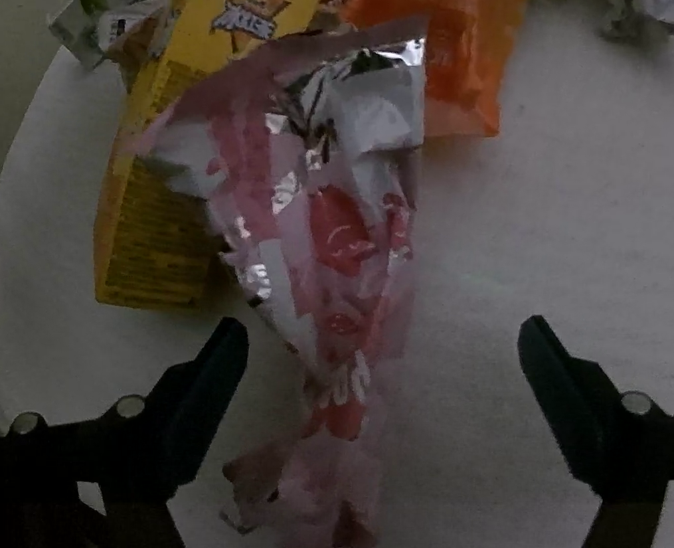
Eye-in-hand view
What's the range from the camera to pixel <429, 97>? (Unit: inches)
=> 5.0
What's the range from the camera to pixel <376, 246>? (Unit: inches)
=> 4.2
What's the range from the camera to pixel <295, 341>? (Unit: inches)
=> 4.0
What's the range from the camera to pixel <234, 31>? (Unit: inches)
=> 3.7
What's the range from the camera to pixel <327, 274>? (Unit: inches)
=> 4.2
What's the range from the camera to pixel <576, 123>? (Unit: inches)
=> 5.5
